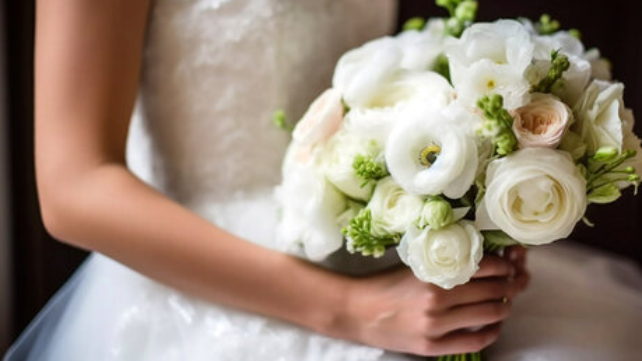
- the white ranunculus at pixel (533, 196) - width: 72 millimeters
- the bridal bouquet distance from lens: 650 millimeters
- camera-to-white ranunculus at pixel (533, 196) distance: 649 millimeters
